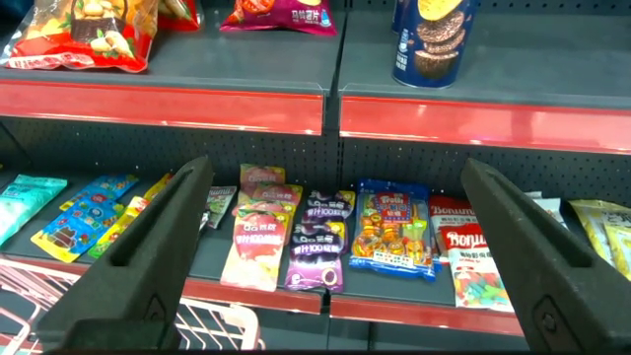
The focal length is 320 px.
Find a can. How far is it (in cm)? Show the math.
Location: (437, 20)
Edges: (399, 35), (464, 47)
Span in the image = √((464 - 399)² + (47 - 35)²) = 66 px
True span ≈ 6.2 cm
Distance from the camera = focal length × true span / span in the image = 320 × 6.2 / 66 = 30.1 cm
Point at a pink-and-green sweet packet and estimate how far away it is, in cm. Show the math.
Location: (301, 15)
Edges: (228, 17), (331, 17)
Span in the image = 331 - 228 = 103 px
True span ≈ 14.8 cm
Distance from the camera = focal length × true span / span in the image = 320 × 14.8 / 103 = 46.0 cm
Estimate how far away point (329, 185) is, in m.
0.79
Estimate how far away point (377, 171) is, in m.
0.75
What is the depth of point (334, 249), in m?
0.64
